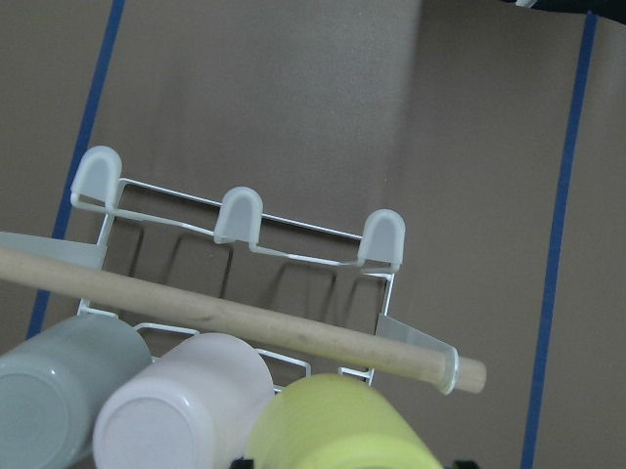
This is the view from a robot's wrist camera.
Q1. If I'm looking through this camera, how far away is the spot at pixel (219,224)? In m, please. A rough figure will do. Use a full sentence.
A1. The distance from the camera to the spot at pixel (219,224) is 0.21 m.

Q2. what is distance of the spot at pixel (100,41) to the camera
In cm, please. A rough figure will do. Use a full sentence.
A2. The distance from the camera to the spot at pixel (100,41) is 38 cm.

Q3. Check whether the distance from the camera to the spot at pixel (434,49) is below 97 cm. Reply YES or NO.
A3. YES

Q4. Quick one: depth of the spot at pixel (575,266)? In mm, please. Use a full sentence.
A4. The z-distance from the camera to the spot at pixel (575,266) is 377 mm.

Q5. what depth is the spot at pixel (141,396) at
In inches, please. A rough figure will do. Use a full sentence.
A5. The spot at pixel (141,396) lies at roughly 8 in from the camera.

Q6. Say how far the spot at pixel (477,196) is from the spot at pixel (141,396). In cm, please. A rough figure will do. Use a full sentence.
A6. As the crow flies, the spot at pixel (477,196) to the spot at pixel (141,396) is 30 cm.

